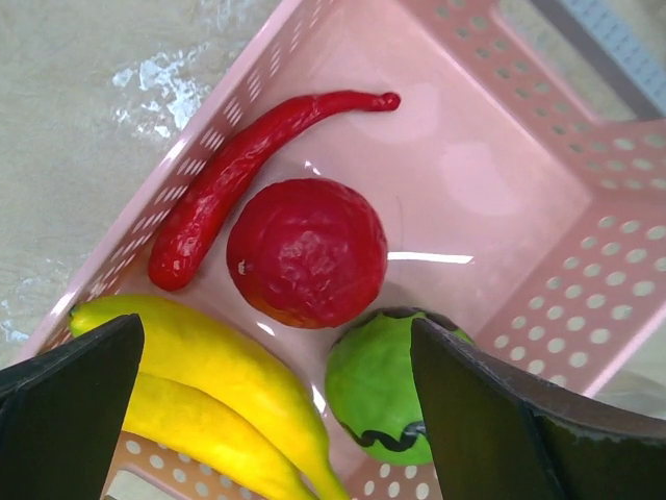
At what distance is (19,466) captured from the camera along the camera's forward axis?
3.05 inches

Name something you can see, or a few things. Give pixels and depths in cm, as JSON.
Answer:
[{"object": "green fruit", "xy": [376, 385], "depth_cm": 20.8}, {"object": "red chili", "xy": [235, 177], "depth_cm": 21.9}, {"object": "round red fruit", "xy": [307, 250], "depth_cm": 19.0}]

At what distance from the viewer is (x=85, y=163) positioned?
0.229m

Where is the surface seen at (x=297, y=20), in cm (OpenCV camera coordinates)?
(-1.4, -9.0, 17.5)

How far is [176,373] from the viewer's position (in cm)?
20.3

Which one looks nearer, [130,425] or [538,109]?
[130,425]

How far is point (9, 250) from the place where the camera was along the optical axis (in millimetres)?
231

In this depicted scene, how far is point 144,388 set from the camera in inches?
7.89

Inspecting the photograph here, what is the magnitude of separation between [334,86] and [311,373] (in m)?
0.167

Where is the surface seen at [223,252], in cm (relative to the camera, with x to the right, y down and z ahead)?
(-6.3, 0.2, 25.0)

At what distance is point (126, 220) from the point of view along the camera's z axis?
0.159m

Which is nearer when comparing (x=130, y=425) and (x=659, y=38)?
(x=130, y=425)

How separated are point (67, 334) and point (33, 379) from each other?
10.2cm

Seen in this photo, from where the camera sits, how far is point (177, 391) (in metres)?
0.215

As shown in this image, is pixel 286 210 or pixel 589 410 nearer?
pixel 589 410

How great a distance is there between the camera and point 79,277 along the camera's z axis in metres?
0.160

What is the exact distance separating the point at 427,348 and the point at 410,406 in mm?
80

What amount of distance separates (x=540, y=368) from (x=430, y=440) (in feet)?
0.445
